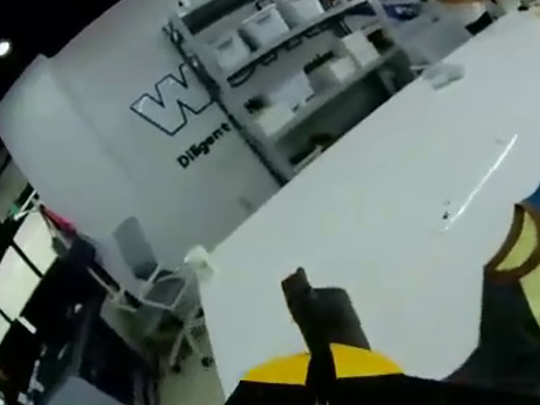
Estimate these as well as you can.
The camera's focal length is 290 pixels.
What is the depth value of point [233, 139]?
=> Approximately 2.52 meters.
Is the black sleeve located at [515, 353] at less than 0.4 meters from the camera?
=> Yep.
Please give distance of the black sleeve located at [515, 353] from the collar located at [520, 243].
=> ~0.15 meters
